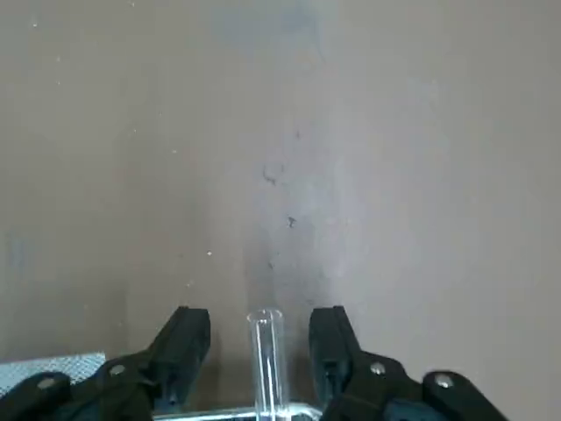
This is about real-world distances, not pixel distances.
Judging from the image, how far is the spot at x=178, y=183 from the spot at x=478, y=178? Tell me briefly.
Around 20.4 cm, point to point.
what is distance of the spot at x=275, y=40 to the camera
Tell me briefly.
It's 25.4 cm away.
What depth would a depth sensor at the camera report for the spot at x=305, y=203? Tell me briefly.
Roughly 22.8 cm from the viewpoint.
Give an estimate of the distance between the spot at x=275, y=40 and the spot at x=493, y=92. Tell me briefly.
Approximately 16.2 cm.
